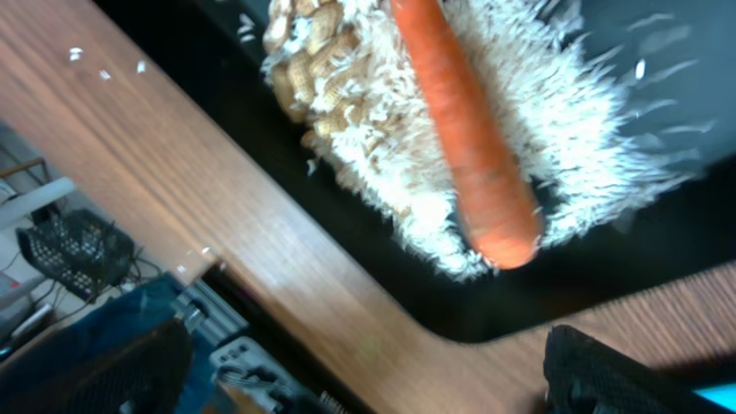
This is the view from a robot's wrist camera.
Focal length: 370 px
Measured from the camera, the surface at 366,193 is 7.3 inches away.
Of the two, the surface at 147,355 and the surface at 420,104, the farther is the surface at 420,104.
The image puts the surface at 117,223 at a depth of 12.0 inches.
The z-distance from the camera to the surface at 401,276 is 7.3 inches.
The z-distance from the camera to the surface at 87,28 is 8.3 inches.
